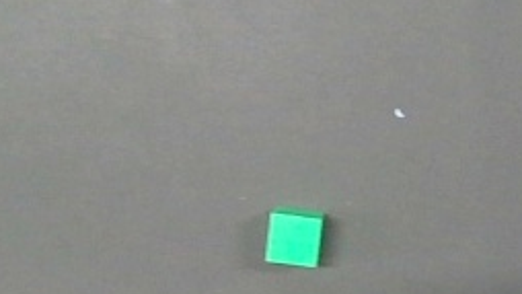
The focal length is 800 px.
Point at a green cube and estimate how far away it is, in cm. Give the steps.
Location: (296, 229)
Opposite edges: (291, 263), (298, 210)
Span in pixels = √((298 - 291)² + (263 - 210)²) = 53 px
Real span ≈ 3.8 cm
Depth = focal length × real span / span in pixels = 800 × 3.8 / 53 = 57.4 cm
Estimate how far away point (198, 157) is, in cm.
58.0
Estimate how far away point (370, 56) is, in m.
0.56
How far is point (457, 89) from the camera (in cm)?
56.9
